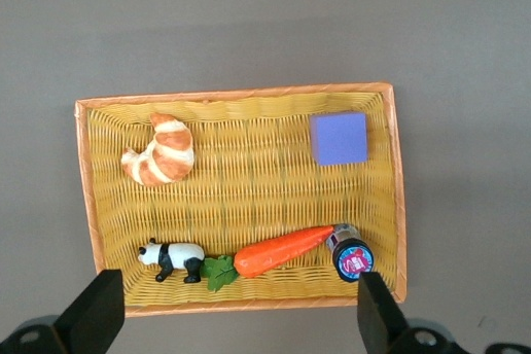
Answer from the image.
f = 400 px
Would the croissant at (165, 163) remain out ahead of the end effector after it moves 20cm forward?
yes
Would the yellow basket at (256, 186) remain out ahead of the end effector after it moves 17cm forward?
yes
Would the small bottle at (352, 255) remain out ahead of the end effector after it moves 45cm forward?
no
Would the carrot at (256, 258) remain out ahead of the end effector after it moves 30cm forward?
yes
Would the purple cube at (339, 135) remain out ahead of the end effector after it moves 70cm forward?
no
how about the purple cube at (339, 135), up or down from the gripper's centerline in the gripper cam?
up
Which way, and how far, should the hand shift sideways to be centered on the small bottle at (352, 255) in cm? Use signs: + is right.
+11.4
